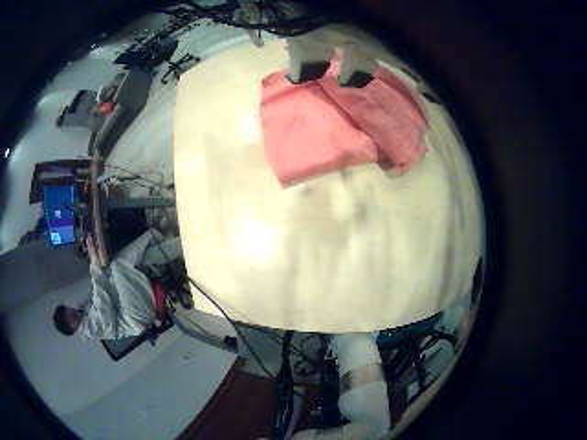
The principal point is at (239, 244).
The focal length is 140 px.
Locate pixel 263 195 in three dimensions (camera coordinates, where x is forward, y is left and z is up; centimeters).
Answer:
(22.6, -4.0, 8.4)

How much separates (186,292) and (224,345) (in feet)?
2.797

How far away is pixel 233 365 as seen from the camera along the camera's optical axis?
1.155 m

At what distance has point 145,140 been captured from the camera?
1398 mm

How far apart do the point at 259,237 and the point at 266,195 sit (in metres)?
0.075

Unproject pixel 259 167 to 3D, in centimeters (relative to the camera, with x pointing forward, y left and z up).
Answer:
(21.8, -3.4, 13.2)

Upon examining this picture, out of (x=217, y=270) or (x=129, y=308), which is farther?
(x=129, y=308)

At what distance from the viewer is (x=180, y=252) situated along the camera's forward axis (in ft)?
3.374

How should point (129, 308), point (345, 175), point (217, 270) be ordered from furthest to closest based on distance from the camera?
point (129, 308)
point (217, 270)
point (345, 175)

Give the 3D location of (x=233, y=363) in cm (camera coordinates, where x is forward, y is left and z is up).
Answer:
(117.8, 6.4, -129.7)

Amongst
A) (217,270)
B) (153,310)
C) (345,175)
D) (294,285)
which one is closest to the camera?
(345,175)

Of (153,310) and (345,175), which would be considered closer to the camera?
(345,175)

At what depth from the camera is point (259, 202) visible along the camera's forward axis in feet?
0.760

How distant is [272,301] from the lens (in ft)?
0.856

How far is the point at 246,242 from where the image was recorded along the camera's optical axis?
0.258 metres

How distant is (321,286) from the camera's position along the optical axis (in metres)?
0.215

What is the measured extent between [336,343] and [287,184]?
1.261ft

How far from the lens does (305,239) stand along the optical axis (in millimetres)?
213

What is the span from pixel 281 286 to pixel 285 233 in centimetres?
10.1

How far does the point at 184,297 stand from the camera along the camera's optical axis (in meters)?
1.426

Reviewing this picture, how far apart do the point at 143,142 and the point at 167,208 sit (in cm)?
132.4

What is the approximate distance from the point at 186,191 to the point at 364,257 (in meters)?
0.377

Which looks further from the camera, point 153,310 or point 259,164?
point 153,310
